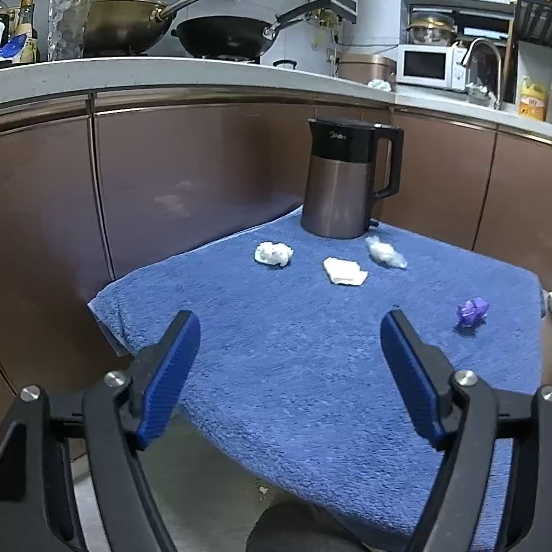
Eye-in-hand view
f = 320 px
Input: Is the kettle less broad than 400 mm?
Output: yes
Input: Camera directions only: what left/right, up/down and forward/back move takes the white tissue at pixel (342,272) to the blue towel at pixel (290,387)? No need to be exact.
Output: left 85 mm; down 94 mm; back 211 mm
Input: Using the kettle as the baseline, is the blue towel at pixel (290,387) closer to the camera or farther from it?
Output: closer
